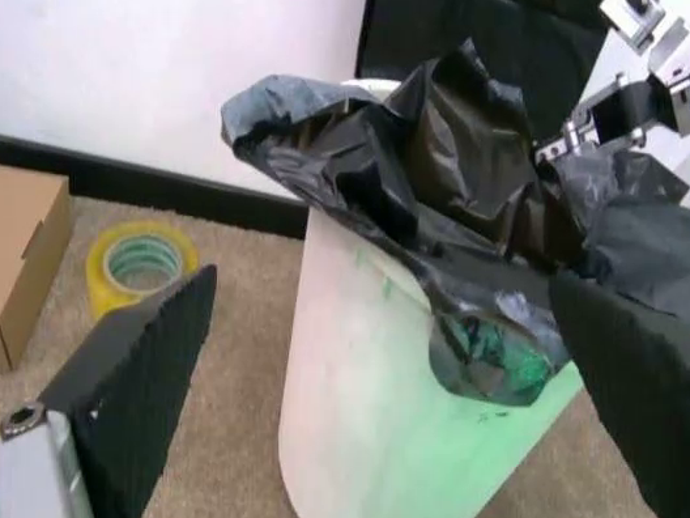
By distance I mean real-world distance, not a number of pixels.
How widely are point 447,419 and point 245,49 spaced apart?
439 millimetres

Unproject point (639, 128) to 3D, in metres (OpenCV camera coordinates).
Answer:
(0.238, -0.079, 0.341)

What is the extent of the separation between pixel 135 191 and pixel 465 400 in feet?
1.768

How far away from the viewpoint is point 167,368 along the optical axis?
0.095 m

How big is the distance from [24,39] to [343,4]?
1.261 ft

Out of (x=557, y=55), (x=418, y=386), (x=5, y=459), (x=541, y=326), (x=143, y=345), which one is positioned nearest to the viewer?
(x=5, y=459)

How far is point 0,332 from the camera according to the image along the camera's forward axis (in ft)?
1.297

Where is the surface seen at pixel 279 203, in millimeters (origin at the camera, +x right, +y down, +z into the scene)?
(-100, -63, 649)

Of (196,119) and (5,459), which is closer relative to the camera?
(5,459)

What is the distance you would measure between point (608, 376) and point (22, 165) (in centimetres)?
69.3

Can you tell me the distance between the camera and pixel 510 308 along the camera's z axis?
197 mm

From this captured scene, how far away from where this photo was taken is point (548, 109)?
1.887 ft

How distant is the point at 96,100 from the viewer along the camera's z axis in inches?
21.74

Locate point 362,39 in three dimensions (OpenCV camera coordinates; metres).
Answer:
(0.023, -0.204, 0.534)

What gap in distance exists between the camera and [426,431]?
0.267 metres

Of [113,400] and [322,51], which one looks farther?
[322,51]

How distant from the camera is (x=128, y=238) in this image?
520 millimetres

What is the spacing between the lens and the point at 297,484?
0.376 metres

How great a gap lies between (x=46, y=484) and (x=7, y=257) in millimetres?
481

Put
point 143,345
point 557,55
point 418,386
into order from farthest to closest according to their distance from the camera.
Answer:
point 557,55
point 418,386
point 143,345

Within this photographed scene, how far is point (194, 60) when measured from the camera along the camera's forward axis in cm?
54.4

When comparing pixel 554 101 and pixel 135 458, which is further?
pixel 554 101

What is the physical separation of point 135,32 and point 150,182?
154mm
